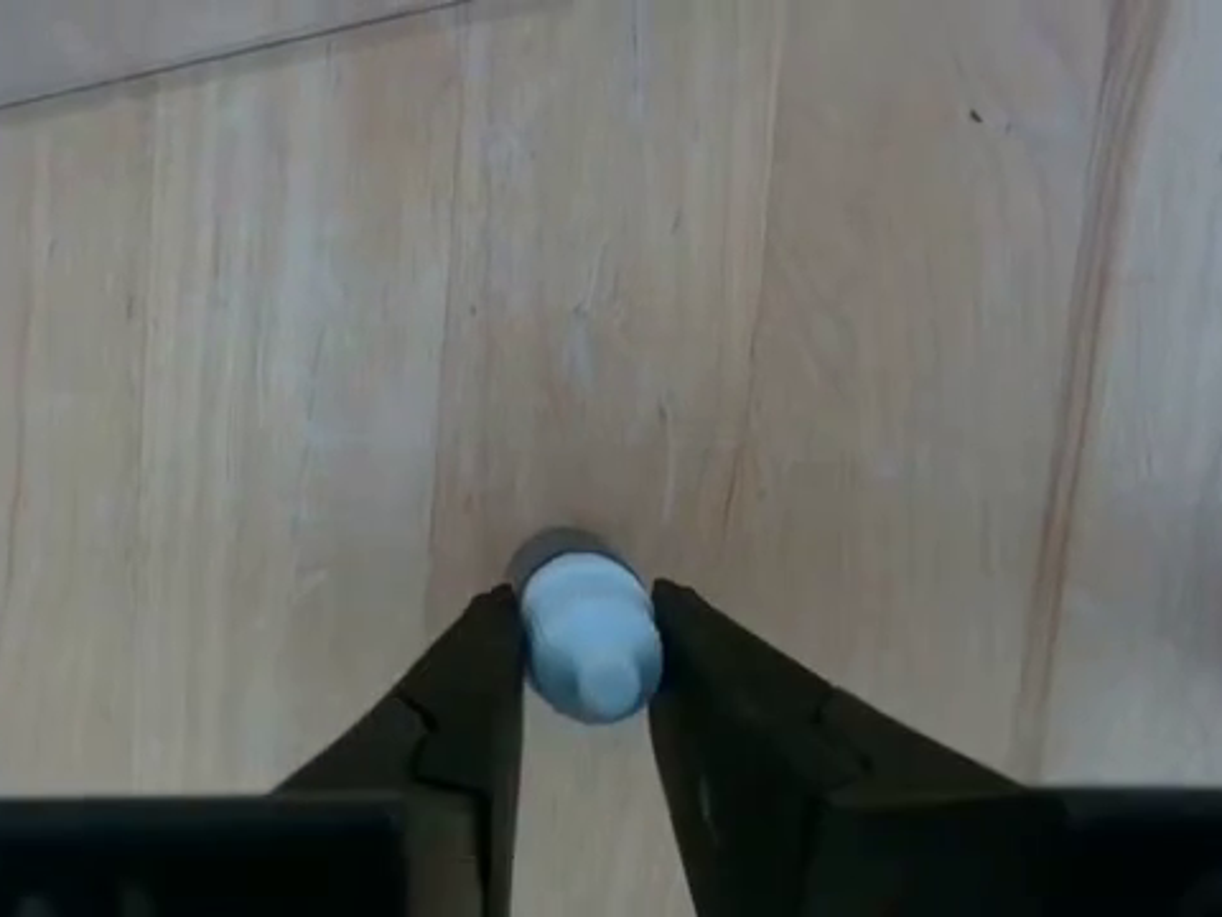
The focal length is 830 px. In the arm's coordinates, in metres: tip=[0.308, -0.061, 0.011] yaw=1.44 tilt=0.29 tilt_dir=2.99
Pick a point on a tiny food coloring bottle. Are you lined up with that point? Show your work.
Tiny food coloring bottle: at (584, 632)
Where the gripper would land: (574, 611)
Offset right in the picture ≈ 0.000 m
Offset up in the picture ≈ 0.001 m
Picture right, in the arm's axes = (cos(yaw), sin(yaw)) = (cos(1.44), sin(1.44)) = (0.130, 0.991)
Picture up, in the arm's axes = (-sin(yaw), cos(yaw)) = (-0.991, 0.130)
Move = offset right × picture right + offset up × picture up = 0.000 × (0.130, 0.991) + 0.001 × (-0.991, 0.130) = (-0.001, 0.000) m
Target = tip + move = (0.308, -0.061) + (-0.001, 0.000) = (0.307, -0.061) m
Length of the move = √((-0.001)² + 0.000²) = 0.001 m
Lined up (within 0.02 m)? 0.001 < 0.02, so yes
